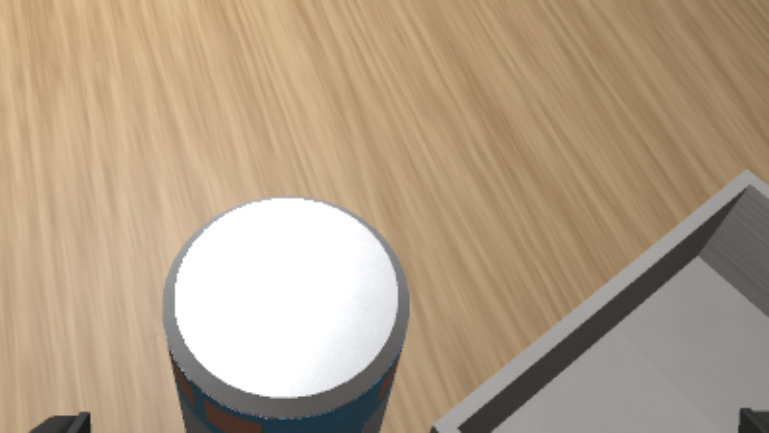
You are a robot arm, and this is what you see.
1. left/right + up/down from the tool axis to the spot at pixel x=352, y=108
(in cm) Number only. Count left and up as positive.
[0.9, 1.1]
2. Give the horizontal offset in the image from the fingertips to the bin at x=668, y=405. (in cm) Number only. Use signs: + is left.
-12.1
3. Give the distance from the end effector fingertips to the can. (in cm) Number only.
12.2
